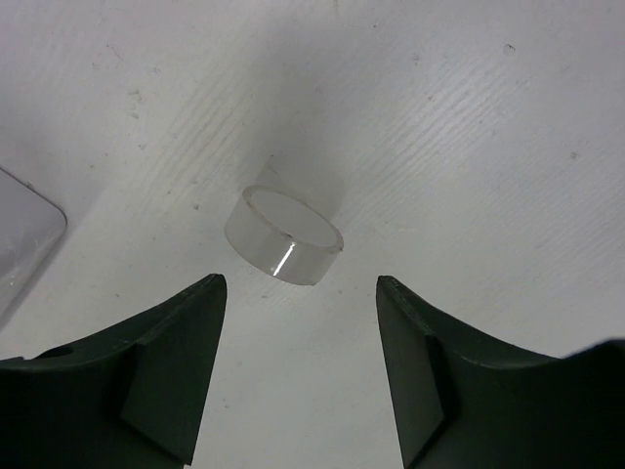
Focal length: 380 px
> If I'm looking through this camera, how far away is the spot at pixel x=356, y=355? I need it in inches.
about 9.5in
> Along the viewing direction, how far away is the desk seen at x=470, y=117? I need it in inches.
about 7.0in
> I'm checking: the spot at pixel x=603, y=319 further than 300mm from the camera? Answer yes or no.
no
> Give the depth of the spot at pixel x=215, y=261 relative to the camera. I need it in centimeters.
about 20.9cm
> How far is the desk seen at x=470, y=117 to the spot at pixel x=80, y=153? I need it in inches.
about 7.3in
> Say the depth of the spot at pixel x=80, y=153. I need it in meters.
about 0.181m
